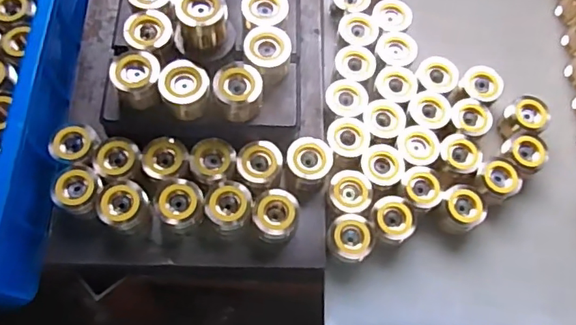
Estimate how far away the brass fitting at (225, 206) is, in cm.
46.5
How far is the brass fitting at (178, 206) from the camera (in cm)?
45.5
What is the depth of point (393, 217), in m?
0.46
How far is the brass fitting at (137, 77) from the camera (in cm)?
44.5
